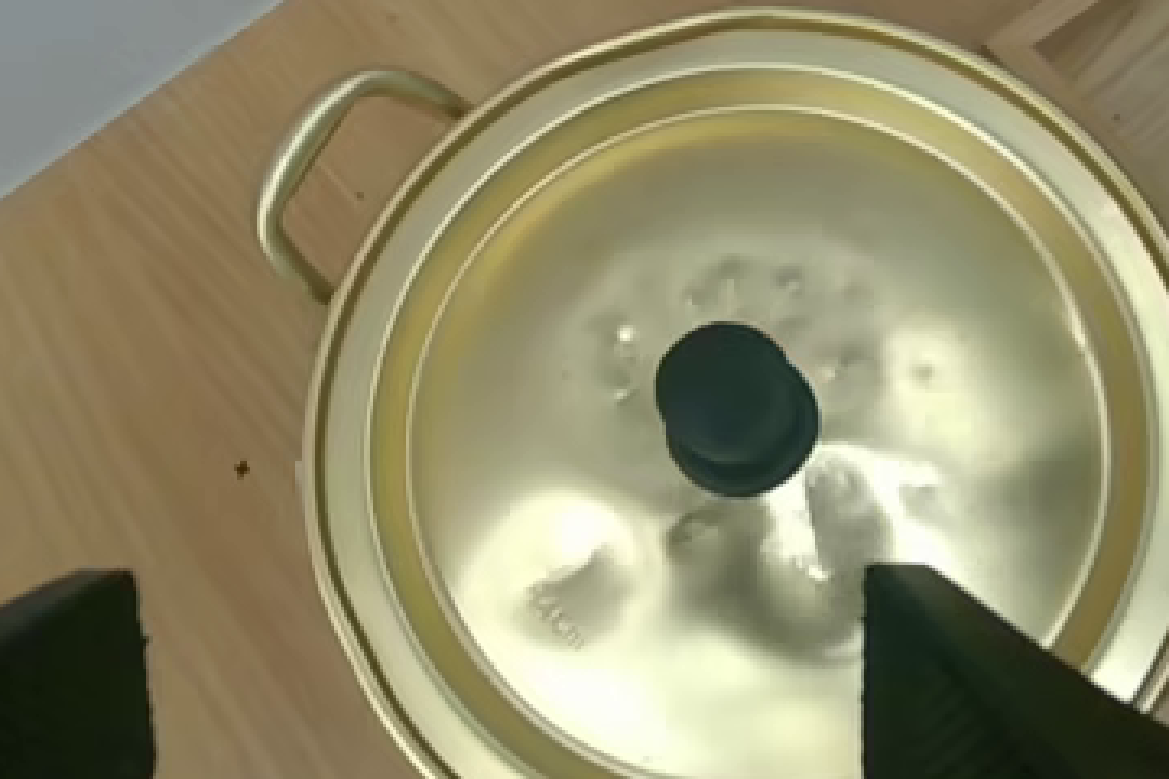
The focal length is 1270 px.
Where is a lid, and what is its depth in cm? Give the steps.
Pixel: (949, 335)
Endpoints: (386, 720), (1121, 179)
Size in the image = √((1121 - 386)² + (720 - 179)²) = 913 px
Actual size ≈ 17.0 cm
Depth = focal length · actual size / size in the image = 1270 · 17.0 / 913 = 23.6 cm
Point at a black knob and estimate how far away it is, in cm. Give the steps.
Pixel: (732, 394)
Endpoints: (668, 440), (801, 374)
Size in the image = √((801 - 668)² + (440 - 374)²) = 148 px
Actual size ≈ 2.5 cm
Depth = focal length · actual size / size in the image = 1270 · 2.5 / 148 = 21.5 cm
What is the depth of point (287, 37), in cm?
37.0
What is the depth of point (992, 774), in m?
0.083
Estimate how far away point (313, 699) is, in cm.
30.9
